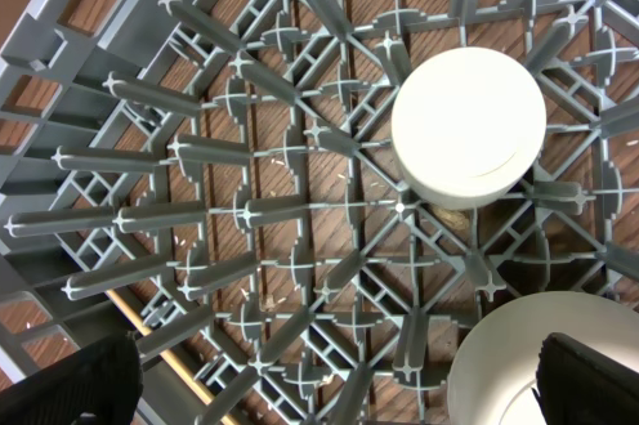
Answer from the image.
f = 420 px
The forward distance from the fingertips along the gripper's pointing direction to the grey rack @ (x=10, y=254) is 177 millimeters.
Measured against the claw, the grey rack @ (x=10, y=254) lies left.
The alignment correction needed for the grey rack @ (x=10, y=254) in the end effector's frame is 232 millimeters to the left and 84 millimeters down.
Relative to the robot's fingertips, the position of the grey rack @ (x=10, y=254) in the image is higher.
